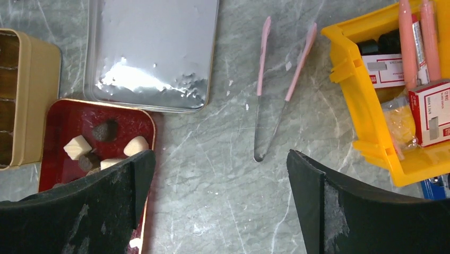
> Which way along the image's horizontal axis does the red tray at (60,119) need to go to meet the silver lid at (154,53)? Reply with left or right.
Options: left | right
right
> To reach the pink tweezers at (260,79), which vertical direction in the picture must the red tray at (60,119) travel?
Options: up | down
up
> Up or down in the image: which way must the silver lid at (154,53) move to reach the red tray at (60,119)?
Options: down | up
down
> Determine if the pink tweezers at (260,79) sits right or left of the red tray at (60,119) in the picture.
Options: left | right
right
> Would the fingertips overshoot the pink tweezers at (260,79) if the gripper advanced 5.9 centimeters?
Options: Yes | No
No
